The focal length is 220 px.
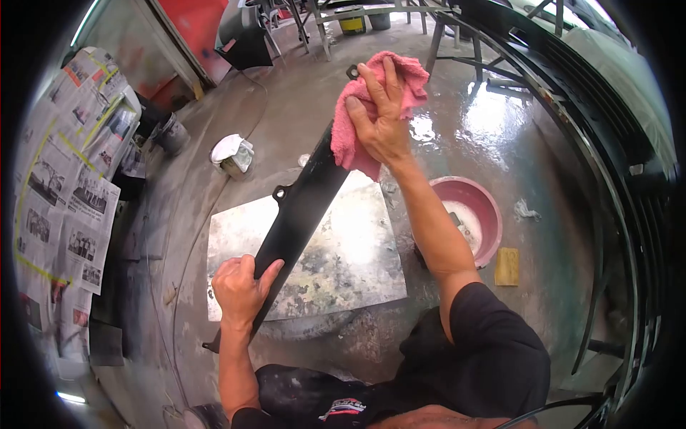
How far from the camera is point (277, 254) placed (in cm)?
32.6

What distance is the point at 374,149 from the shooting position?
0.945ft

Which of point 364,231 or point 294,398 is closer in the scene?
point 294,398

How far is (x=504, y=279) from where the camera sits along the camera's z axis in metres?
0.625

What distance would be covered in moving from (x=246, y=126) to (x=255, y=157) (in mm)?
384

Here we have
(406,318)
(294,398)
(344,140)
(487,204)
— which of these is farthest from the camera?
(406,318)

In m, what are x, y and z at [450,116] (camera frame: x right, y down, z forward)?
(0.569, -0.575, 1.037)

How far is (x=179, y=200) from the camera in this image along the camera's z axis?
1251 millimetres

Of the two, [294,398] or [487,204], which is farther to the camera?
[487,204]

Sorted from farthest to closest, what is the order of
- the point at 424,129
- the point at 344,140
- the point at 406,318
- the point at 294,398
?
the point at 424,129 > the point at 406,318 > the point at 294,398 > the point at 344,140

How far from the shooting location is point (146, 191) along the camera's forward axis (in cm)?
147.6

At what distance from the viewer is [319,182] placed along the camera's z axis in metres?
0.313

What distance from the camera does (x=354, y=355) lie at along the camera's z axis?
26.15 inches

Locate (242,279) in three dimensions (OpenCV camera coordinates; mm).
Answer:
(-150, 86, 277)

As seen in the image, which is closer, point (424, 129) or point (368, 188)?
point (368, 188)

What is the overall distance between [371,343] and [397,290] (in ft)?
0.927

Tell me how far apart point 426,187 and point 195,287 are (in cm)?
121.9

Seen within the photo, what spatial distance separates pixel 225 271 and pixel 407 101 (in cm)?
37.8

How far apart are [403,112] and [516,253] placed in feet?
2.392

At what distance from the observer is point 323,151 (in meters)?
0.283

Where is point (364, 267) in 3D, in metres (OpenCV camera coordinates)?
(0.043, 0.129, 0.571)

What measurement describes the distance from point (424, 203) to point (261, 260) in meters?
0.263

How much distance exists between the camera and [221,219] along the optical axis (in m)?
0.761
